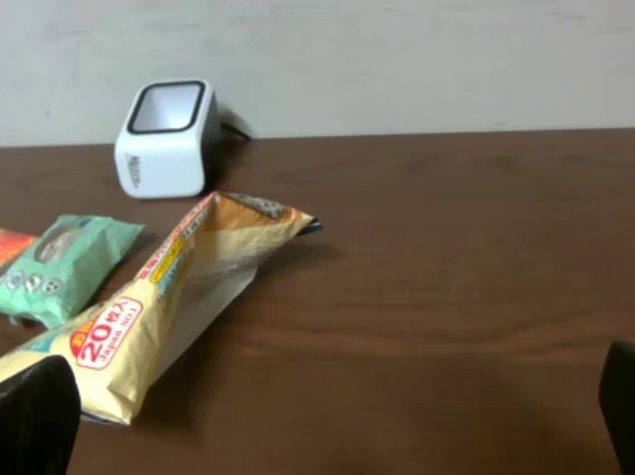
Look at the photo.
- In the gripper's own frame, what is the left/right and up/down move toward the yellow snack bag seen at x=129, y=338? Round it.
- Left: 10 cm and down: 9 cm
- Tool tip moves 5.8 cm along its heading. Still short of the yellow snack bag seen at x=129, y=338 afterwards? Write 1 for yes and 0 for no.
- 1
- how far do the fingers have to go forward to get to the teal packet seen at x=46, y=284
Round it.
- About 23 cm
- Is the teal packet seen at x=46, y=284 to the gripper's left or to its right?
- Left
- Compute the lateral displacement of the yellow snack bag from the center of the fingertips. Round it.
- Left: 10 cm
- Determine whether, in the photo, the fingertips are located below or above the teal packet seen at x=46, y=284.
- Below
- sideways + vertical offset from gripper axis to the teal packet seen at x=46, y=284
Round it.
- Left: 20 cm and down: 12 cm
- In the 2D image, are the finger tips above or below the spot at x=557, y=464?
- Above
